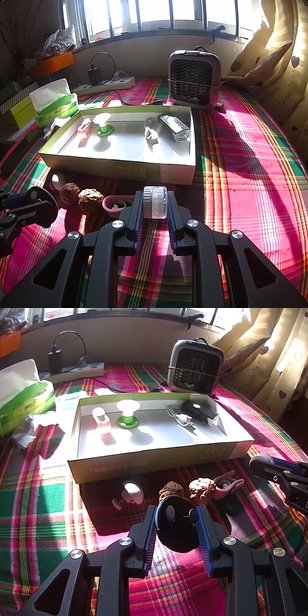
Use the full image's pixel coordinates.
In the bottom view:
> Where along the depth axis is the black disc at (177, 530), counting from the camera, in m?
About 0.101 m.
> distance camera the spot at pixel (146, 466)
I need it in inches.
Maybe 7.1 in.
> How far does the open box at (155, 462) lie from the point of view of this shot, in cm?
Its depth is about 17.9 cm.
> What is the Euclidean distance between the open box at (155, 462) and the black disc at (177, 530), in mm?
Close to 91 mm.
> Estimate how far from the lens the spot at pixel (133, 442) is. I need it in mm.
Close to 226 mm.
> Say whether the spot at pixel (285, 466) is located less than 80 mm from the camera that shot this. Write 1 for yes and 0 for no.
0
